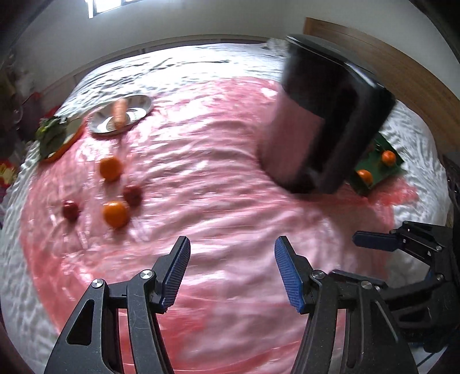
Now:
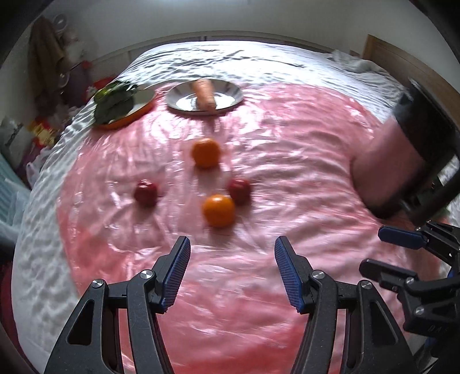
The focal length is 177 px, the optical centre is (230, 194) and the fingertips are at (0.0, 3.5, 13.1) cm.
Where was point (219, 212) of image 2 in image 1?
[112, 215]
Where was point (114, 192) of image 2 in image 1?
[52, 214]
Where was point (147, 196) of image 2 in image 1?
[70, 212]
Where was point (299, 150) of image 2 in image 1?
[189, 145]
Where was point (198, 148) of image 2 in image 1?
[102, 166]
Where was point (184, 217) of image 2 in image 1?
[94, 224]
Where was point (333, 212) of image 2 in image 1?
[220, 197]
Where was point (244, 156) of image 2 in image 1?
[139, 164]
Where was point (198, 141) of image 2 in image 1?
[102, 160]
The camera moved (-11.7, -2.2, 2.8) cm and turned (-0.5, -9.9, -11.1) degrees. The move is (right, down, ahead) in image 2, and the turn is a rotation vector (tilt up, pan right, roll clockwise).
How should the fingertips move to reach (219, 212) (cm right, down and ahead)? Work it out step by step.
In image 1: (112, 215)
Lens distortion: too large to triangulate
Depth by eye ~ 20.2 cm
Right of the camera = (x - centre x) * depth / focal length = (219 - 230) * 20.2 / 177 = -1.3 cm
Down from the camera = (y - centre y) * depth / focal length = (212 - 194) * 20.2 / 177 = 2.1 cm
Offset = (right, down, depth) - fingertips = (-1.3, 2.1, 20.2) - (0.0, 3.5, 13.1) = (-1.3, -1.4, 7.1) cm
Would closing now pinch that exact spot? no
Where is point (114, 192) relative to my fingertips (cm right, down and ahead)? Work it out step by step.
In image 1: (52, 214)
Lens distortion: too large to triangulate
Depth by eye ~ 21.8 cm
Right of the camera ~ -16.9 cm
Down from the camera ~ -0.3 cm
Offset = (right, down, depth) - fingertips = (-16.9, -0.3, 21.8) - (0.0, 3.5, 13.1) = (-16.9, -3.8, 8.7) cm
Would closing now pinch that exact spot? no
